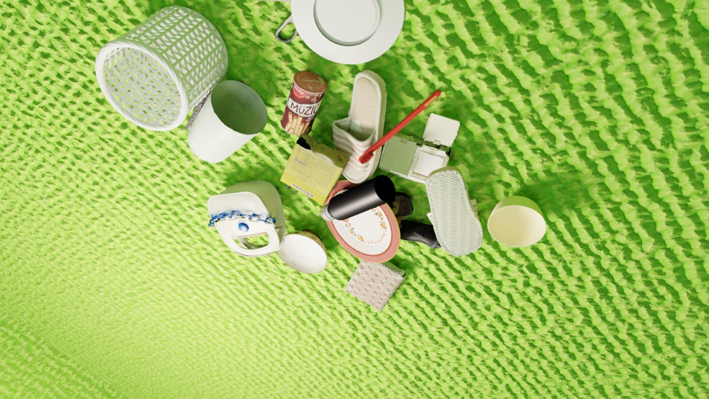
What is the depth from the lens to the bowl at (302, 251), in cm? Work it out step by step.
Opposite edges: (277, 251), (326, 251)
Actual span across the line of sight ≈ 13.1 cm
Span in pixels = 326 - 277 = 49 px
Focal length ≈ 510 px
Depth = focal length * actual span / span in pixels = 510 * 13.1 / 49 = 136.3 cm
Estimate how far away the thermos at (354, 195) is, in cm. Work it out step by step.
Opposite edges: (320, 214), (394, 186)
Actual span across the line of sight ≈ 18.1 cm
Span in pixels = sqrt((394 - 320)^2 + (214 - 186)^2) = 79 px
Depth = focal length * actual span / span in pixels = 510 * 18.1 / 79 = 116.8 cm
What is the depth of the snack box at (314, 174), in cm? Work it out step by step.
Opposite edges: (325, 145), (300, 191)
Actual span across the line of sight ≈ 11.9 cm
Span in pixels = sqrt((325 - 300)^2 + (191 - 145)^2) = 52 px
Depth = focal length * actual span / span in pixels = 510 * 11.9 / 52 = 116.7 cm
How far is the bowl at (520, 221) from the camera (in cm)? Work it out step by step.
Opposite edges: (486, 223), (546, 222)
Actual span across the line of sight ≈ 12.8 cm
Span in pixels = sqrt((546 - 486)^2 + (223 - 222)^2) = 60 px
Depth = focal length * actual span / span in pixels = 510 * 12.8 / 60 = 108.8 cm
